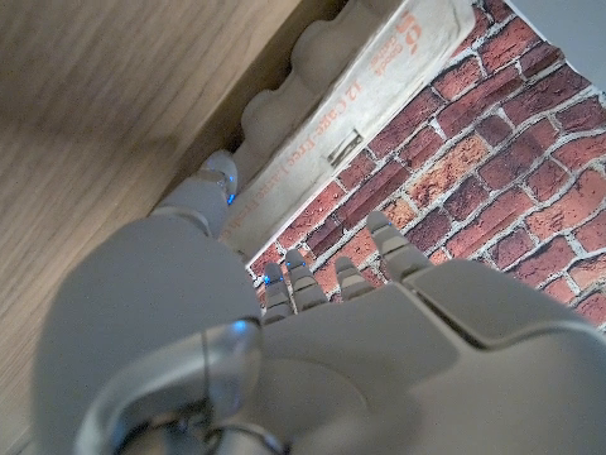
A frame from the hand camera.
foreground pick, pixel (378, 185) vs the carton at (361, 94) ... carton at (361, 94)
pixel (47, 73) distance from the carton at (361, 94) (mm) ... 128
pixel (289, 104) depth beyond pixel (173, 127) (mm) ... 35
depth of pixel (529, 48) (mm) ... 607
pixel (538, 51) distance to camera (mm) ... 607
